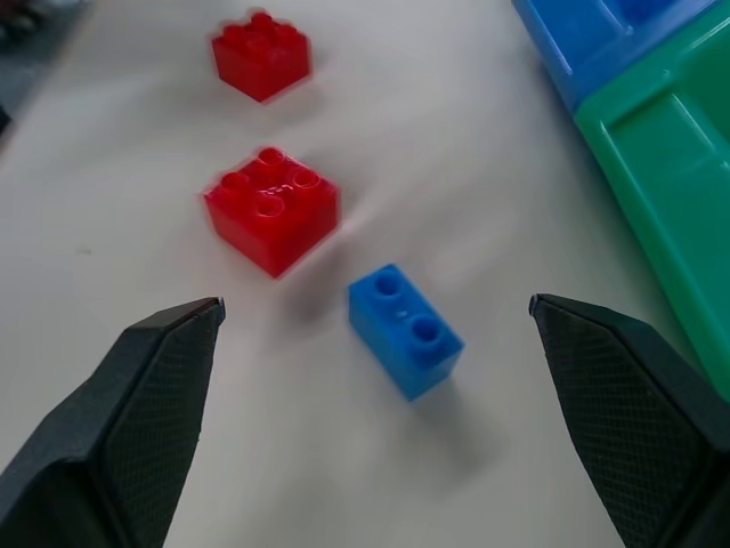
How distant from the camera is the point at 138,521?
0.062 meters

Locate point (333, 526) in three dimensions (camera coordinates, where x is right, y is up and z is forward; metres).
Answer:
(-0.006, -0.061, 0.107)

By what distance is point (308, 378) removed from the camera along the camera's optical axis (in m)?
0.132

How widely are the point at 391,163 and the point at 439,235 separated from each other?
0.136 feet

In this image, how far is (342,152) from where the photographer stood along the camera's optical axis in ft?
0.615

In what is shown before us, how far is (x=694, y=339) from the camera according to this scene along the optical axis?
115 millimetres

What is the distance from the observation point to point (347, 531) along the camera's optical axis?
10.7 cm

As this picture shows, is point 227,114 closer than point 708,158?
No

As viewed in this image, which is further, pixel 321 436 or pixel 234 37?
pixel 234 37

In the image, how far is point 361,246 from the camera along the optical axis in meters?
0.160

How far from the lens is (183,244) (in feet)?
0.515

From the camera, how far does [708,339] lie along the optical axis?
11.0 centimetres

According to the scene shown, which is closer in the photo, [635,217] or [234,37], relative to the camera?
[635,217]

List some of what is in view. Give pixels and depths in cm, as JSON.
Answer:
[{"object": "blue block", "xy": [406, 331], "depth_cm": 11.7}]

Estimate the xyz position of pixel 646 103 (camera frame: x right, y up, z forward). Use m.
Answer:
(0.089, 0.052, 0.137)

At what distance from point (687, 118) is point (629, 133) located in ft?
0.051

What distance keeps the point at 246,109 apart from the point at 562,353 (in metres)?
0.168

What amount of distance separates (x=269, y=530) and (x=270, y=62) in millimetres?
175
